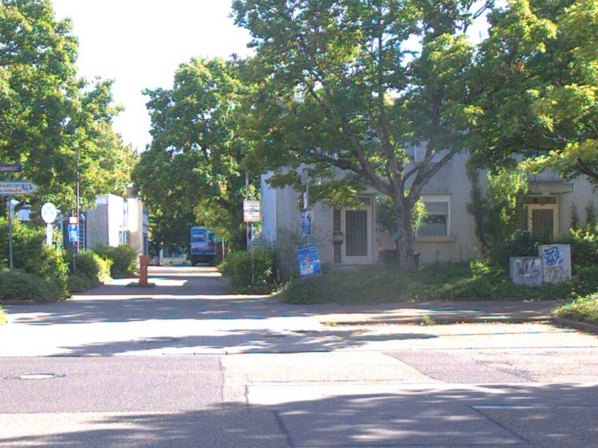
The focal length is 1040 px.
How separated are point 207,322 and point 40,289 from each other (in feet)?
25.2

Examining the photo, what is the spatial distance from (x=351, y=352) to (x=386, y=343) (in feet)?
6.59

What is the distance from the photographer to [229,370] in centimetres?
1326

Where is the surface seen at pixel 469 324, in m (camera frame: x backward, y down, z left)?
(-21.07, 1.93, -3.44)

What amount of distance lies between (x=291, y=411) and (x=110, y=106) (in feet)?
121

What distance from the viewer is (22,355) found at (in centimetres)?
1649

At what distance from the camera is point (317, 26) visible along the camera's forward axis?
26.4 m

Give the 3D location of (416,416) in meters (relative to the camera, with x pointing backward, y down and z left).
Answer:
(-9.31, 1.64, -1.05)

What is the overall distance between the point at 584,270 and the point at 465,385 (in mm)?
17161

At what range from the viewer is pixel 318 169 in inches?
1278

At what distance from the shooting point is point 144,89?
2407 inches

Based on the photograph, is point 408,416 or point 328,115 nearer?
point 408,416

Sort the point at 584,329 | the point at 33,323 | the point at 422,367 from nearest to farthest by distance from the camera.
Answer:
the point at 422,367 < the point at 584,329 < the point at 33,323

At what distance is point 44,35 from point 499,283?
43.3 ft

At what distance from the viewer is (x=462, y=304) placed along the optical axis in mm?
25171

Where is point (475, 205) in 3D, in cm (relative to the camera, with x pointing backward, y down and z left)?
(-3805, -65, -638)

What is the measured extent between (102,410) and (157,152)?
51.1 m

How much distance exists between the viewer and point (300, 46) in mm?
29351

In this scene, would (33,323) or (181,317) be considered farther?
(181,317)

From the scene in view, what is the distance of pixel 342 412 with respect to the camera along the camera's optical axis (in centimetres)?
960

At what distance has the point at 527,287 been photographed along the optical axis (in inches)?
1070

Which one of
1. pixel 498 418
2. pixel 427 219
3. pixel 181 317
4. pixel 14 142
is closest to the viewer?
pixel 498 418
